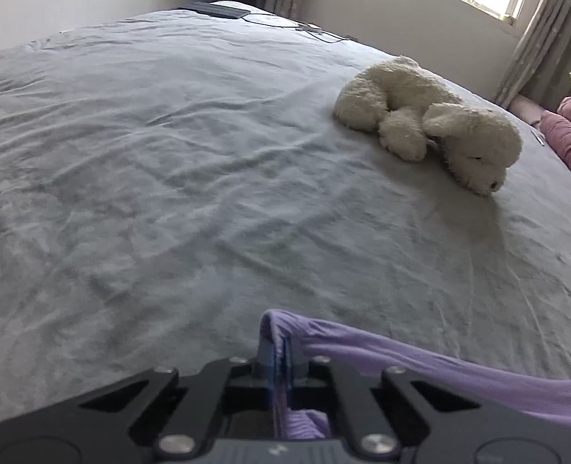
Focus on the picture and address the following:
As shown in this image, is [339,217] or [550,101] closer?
[339,217]

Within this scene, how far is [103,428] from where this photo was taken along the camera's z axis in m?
0.057

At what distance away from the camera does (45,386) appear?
0.131 meters

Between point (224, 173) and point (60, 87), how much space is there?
32.9 centimetres

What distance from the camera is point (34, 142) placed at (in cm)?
28.3

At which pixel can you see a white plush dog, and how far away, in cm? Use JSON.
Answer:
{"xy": [433, 122], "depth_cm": 40.3}

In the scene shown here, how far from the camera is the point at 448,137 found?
415mm

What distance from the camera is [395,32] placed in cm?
194.9

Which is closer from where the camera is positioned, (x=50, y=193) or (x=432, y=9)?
(x=50, y=193)

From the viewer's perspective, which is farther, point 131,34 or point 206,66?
point 131,34

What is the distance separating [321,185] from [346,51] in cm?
84.6

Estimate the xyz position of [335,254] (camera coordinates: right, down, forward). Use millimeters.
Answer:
(38, 17, 258)

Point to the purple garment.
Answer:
[511,398]

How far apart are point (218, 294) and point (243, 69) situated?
487 millimetres

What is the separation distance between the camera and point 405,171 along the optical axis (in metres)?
0.401

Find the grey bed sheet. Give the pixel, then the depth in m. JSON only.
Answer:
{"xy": [142, 168], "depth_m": 0.285}

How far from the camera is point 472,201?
1.308 ft

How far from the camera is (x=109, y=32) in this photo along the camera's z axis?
681 mm

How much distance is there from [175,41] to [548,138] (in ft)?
4.177

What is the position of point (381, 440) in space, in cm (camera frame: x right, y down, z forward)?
(2.0, 4.2, 5.9)
